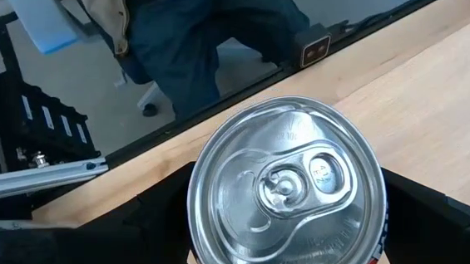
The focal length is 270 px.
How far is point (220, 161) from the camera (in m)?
0.075
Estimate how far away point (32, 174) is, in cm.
30.0
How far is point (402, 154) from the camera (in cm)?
20.2
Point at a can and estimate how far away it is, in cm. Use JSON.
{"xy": [287, 196], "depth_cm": 6.9}
